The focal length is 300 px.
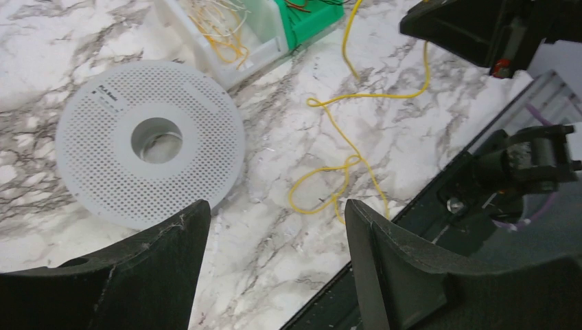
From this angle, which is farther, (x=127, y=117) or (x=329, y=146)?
(x=329, y=146)

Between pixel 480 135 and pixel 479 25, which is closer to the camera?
pixel 479 25

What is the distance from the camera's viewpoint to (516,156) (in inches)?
15.96

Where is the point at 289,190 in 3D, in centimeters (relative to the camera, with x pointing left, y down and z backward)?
(0.6, 3.1, -42.8)

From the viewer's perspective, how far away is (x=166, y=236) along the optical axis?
9.5 centimetres

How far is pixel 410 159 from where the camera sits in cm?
48.8

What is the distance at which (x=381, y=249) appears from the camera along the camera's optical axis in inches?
3.62

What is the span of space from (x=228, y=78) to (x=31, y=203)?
28.0 centimetres

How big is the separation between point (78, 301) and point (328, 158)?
1.346ft

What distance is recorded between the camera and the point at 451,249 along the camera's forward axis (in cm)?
46.6

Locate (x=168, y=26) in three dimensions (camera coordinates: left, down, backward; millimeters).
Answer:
(185, -210, -436)

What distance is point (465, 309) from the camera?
0.05 metres

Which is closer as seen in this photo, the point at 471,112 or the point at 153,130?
the point at 153,130

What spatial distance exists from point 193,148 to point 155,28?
0.717 feet

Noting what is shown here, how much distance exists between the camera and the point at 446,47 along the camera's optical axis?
240 millimetres

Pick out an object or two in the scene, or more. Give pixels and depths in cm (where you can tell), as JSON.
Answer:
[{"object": "white perforated spool", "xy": [152, 138], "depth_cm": 38.8}, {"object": "yellow cable", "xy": [344, 169]}]

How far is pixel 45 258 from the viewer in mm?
341

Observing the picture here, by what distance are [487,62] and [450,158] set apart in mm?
322
